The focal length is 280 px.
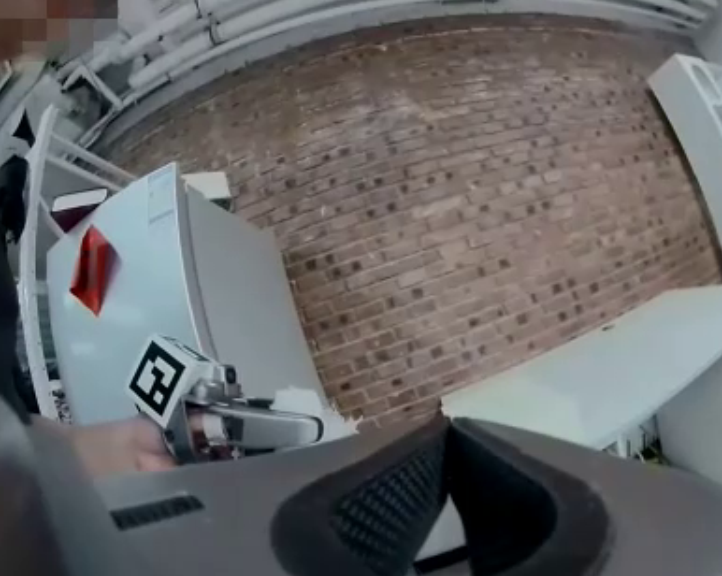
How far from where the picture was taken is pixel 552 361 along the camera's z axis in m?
0.815

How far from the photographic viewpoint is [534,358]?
3.074 ft

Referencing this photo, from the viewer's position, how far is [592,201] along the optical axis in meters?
0.927

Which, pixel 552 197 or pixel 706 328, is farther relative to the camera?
pixel 552 197

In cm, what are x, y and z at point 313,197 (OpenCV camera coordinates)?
(-20.1, -36.0, 114.5)

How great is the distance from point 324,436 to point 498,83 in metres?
1.511

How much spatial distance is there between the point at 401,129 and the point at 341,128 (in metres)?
0.259

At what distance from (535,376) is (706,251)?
1358 mm

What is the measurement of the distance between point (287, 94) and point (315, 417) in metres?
1.440

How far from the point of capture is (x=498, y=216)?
100.3cm

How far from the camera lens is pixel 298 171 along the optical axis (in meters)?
1.168

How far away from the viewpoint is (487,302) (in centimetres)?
99.2

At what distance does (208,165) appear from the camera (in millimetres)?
1264

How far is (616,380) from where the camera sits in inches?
19.42

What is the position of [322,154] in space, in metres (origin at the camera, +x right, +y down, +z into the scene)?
(-0.181, -0.553, 1.155)

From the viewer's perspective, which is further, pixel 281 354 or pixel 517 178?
pixel 517 178

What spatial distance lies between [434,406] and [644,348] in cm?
75.9

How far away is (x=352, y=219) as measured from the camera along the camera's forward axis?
1107 mm

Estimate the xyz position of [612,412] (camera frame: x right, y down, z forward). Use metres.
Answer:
(0.492, 0.273, 0.398)

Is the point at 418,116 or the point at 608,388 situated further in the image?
the point at 418,116

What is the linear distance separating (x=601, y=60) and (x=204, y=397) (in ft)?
7.094
